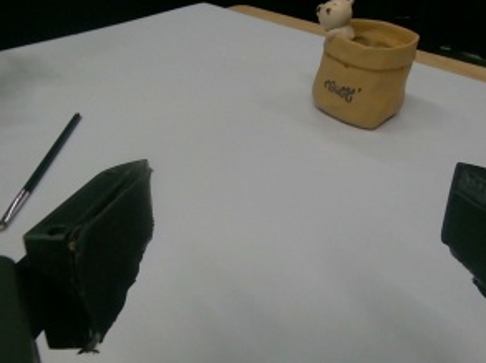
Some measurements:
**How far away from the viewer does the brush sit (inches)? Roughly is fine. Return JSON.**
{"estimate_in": 11}

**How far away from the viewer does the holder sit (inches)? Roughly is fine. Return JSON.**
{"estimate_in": 12}

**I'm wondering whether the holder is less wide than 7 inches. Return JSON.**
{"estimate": true}

